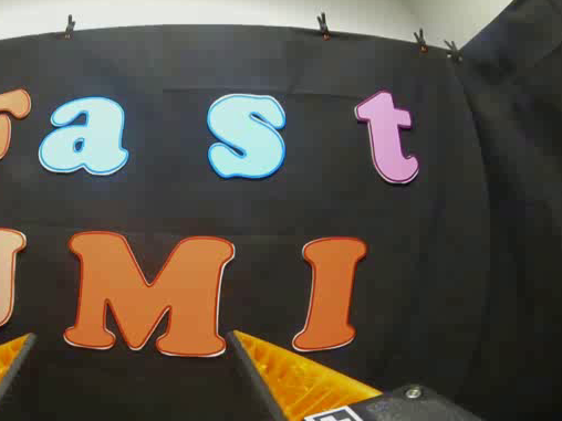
Input: Depth reading at pixel (407, 296)?
Output: 87.6 cm
Input: Depth reading at pixel (217, 52)?
Output: 87.5 cm
Input: Depth reading at pixel (31, 63)?
Output: 74.4 cm
Input: Depth reading at pixel (17, 333)?
Output: 62.0 cm
